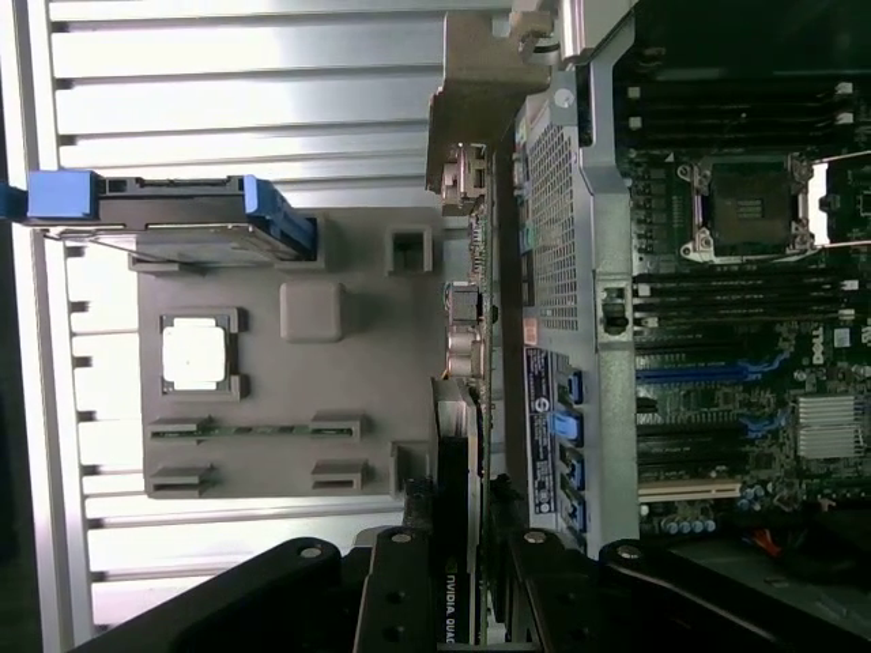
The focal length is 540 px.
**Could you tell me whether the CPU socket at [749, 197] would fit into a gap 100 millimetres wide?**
yes

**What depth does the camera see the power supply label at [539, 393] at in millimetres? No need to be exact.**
379

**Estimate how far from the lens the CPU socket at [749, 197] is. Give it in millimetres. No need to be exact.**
377

